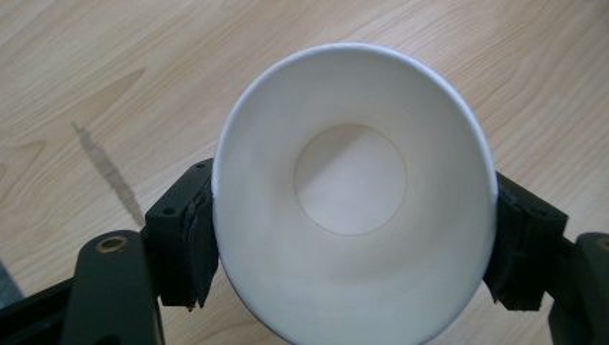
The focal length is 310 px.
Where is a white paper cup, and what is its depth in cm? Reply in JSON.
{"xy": [354, 183], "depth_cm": 13.0}
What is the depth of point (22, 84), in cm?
18.9
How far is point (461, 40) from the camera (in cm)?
19.9
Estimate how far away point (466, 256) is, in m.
0.082
